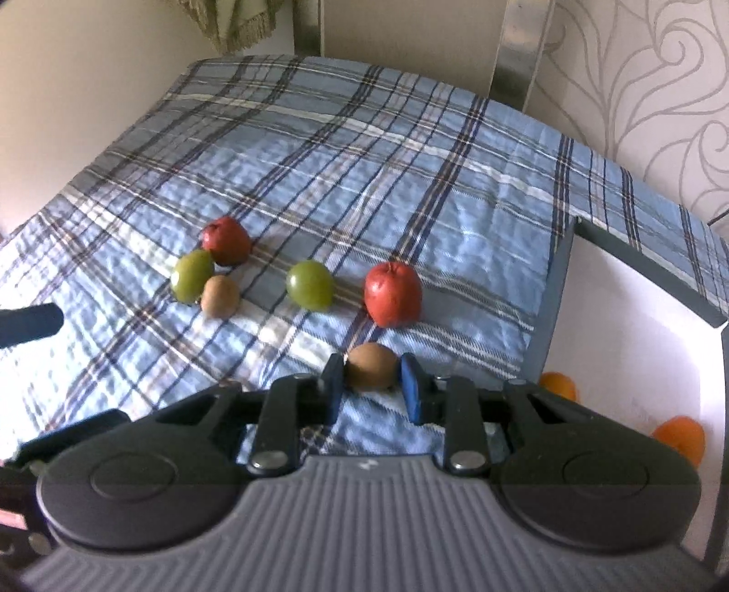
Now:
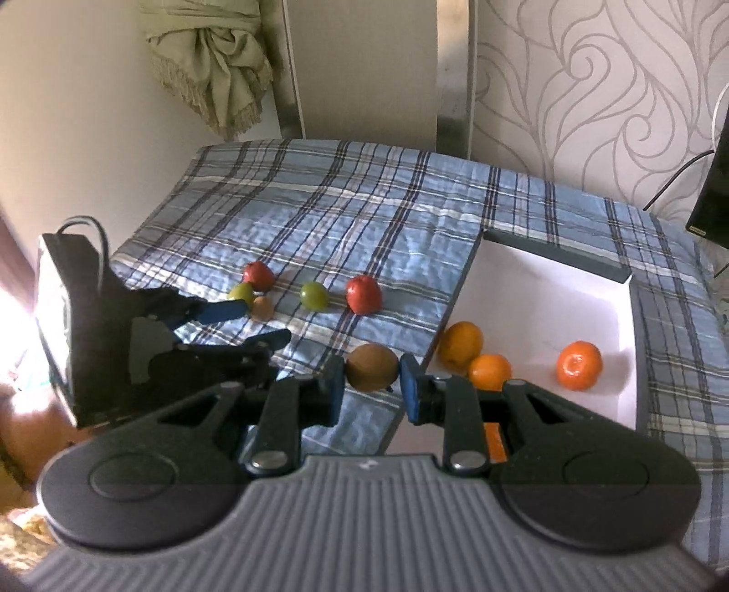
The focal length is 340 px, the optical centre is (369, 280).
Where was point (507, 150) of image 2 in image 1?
[569, 120]
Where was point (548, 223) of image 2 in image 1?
[627, 223]
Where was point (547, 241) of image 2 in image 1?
[630, 246]
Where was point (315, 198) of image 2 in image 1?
[328, 130]
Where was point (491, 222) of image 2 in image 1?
[565, 206]
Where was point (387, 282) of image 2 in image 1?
[429, 274]
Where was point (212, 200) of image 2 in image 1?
[190, 122]
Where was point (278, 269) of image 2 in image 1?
[259, 228]
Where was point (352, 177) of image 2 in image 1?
[382, 111]
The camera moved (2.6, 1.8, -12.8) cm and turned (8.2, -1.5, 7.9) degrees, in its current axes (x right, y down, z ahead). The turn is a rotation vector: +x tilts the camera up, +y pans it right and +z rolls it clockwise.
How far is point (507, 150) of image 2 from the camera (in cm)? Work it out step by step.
In image 1: (569, 120)
Lens distortion: too large to triangulate
Estimated depth ≈ 56.6 cm
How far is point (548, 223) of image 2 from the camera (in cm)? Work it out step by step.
In image 1: (627, 223)
Lens distortion: too large to triangulate
Estimated depth ≈ 39.1 cm
